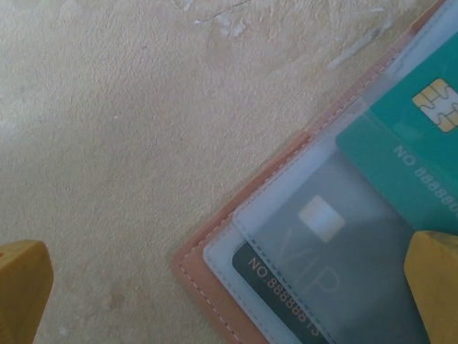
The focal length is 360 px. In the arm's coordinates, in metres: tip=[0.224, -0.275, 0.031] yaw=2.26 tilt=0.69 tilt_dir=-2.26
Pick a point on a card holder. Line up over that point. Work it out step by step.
Card holder: at (192, 263)
Spot straight below the gripper: (231, 245)
Offset right in the picture ≈ -0.013 m
Offset up in the picture ≈ -0.006 m
Picture right, in the arm's axes = (cos(yaw), sin(yaw)) = (cos(2.26), sin(2.26)) = (-0.636, 0.772)
Picture up, in the arm's axes = (-sin(yaw), cos(yaw)) = (-0.772, -0.636)
Move = offset right * picture right + offset up * picture up = -0.013 * (-0.636, 0.772) + (-0.006) * (-0.772, -0.636) = (0.013, -0.006) m
New position = tip + move = (0.224, -0.275) + (0.013, -0.006) = (0.237, -0.281) m
Length of the move = sqrt(0.013^2 + (-0.006)^2) = 0.014 m
Lined up already (within 0.02 m)? 0.014 < 0.02, so yes
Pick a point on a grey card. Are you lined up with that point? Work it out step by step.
Grey card: at (346, 243)
Spot straight below the gripper: (231, 245)
Offset right in the picture ≈ 0.033 m
Offset up in the picture ≈ 0.002 m
Picture right, in the arm's axes = (cos(yaw), sin(yaw)) = (cos(2.26), sin(2.26)) = (-0.636, 0.772)
Picture up, in the arm's axes = (-sin(yaw), cos(yaw)) = (-0.772, -0.636)
Move = offset right * picture right + offset up * picture up = 0.033 * (-0.636, 0.772) + 0.002 * (-0.772, -0.636) = (-0.023, 0.024) m
New position = tip + move = (0.224, -0.275) + (-0.023, 0.024) = (0.201, -0.251) m
Length of the move = sqrt((-0.023)^2 + 0.024^2) = 0.033 m
Lined up (within 0.02 m)? 0.033 >= 0.02, so no
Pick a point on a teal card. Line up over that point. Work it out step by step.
Teal card: at (448, 132)
Spot straight below the gripper: (231, 245)
Offset right in the picture ≈ 0.055 m
Offset up in the picture ≈ 0.029 m
Picture right, in the arm's axes = (cos(yaw), sin(yaw)) = (cos(2.26), sin(2.26)) = (-0.636, 0.772)
Picture up, in the arm's axes = (-sin(yaw), cos(yaw)) = (-0.772, -0.636)
Move = offset right * picture right + offset up * picture up = 0.055 * (-0.636, 0.772) + 0.029 * (-0.772, -0.636) = (-0.057, 0.024) m
New position = tip + move = (0.224, -0.275) + (-0.057, 0.024) = (0.167, -0.251) m
Length of the move = sqrt((-0.057)^2 + 0.024^2) = 0.062 m
Lined up already (within 0.02 m)? 0.062 >= 0.02, so no
